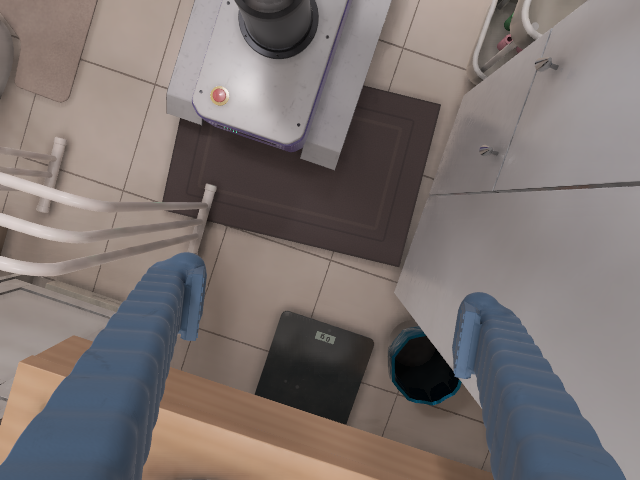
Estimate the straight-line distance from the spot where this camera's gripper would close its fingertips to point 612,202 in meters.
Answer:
0.350

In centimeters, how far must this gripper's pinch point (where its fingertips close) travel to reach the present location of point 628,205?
33.5

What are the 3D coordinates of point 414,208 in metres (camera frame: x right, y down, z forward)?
(0.286, -0.095, 1.446)

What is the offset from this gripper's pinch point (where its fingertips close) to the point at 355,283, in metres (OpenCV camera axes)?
(0.103, 0.090, 1.166)

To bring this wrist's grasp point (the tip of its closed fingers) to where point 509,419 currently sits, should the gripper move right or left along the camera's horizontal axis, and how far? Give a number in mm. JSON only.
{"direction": "right", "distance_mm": 50}

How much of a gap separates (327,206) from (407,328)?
0.428m

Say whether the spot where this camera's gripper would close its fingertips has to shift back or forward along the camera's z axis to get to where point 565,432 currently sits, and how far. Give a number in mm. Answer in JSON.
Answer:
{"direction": "back", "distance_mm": 171}

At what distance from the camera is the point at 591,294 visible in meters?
0.465

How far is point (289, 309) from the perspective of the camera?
1.475 meters

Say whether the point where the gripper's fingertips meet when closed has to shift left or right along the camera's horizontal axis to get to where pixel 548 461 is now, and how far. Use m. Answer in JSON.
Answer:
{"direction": "right", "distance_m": 0.047}

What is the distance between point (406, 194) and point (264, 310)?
0.560 meters

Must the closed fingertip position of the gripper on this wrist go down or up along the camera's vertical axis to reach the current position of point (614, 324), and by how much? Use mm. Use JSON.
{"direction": "down", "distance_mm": 30}

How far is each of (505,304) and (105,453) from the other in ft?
2.051

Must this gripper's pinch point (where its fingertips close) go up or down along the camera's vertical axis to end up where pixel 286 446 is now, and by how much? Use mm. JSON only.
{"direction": "down", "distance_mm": 244}

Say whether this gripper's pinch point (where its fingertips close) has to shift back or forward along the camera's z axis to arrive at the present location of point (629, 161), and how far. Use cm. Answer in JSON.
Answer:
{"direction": "forward", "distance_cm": 17.6}

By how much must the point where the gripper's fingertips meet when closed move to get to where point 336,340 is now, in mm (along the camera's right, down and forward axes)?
(44, 263, 1157)

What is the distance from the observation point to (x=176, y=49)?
1.415 metres

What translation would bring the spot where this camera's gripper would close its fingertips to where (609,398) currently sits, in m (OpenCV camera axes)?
(0.233, 0.087, 0.095)

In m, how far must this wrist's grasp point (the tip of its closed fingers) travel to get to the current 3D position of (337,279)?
1.169

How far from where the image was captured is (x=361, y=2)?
127.3 centimetres
